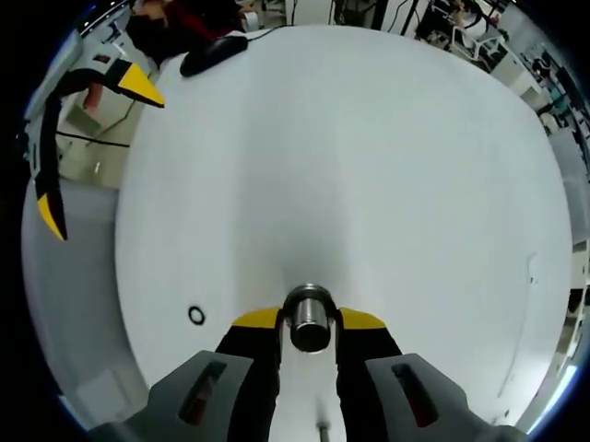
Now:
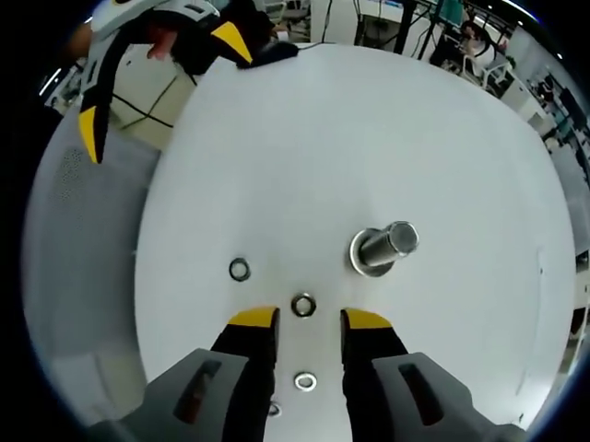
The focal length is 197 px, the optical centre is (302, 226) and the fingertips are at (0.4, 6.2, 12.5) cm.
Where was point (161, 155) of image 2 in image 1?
[120, 192]
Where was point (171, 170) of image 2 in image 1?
[132, 204]
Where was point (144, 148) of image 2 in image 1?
[101, 192]
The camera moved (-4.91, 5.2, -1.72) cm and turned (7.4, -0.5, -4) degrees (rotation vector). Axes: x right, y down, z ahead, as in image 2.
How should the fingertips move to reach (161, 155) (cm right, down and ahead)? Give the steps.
Match in image 1: (120, 192)
Lens distortion: significant, but it mostly cancels in the depth
Corrected for the turn = (120, 192) rotated by (-7.4, 0.5, 4) degrees = (128, 206)
Disparity in y = 206 - 155 = 51 px
Pixels from centre = 206 - 226 = -20 px
Depth = (focal length · move down - pixels from centre · move ahead) / disparity = (197 · 5.2 - (-20) · (-1.72)) / 51 = (1024.4 - 34.4) / 51 = 990 / 51 = 19.4 cm
Right of the camera ≈ -18.2 cm
Down from the camera ≈ -9.2 cm
Offset = (right, down, depth) - fingertips = (-18.2, -9.2, 19.4) - (0.4, 6.2, 12.5) = (-18.6, -15.4, 6.9) cm
Would the fingertips close on that exact spot? no
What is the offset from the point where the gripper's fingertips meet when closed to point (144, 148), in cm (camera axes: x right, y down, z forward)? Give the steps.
Match in image 1: (101, 192)
Lens distortion: significant, but it mostly cancels in the depth
Corrected for the turn = (101, 192) rotated by (-7.4, 0.5, 4) degrees = (110, 204)
Disparity in y = 204 - 148 = 56 px
Pixels from centre = 204 - 226 = -22 px
Depth = (focal length · move down - pixels from centre · move ahead) / disparity = (197 · 5.2 - (-22) · (-1.72)) / 56 = (1024.4 - 37.84) / 56 = 986.56 / 56 = 17.6 cm
Right of the camera ≈ -20.3 cm
Down from the camera ≈ -10.0 cm
Offset = (right, down, depth) - fingertips = (-20.3, -10.0, 17.6) - (0.4, 6.2, 12.5) = (-20.7, -16.2, 5.1) cm
Would the fingertips close on that exact spot? no
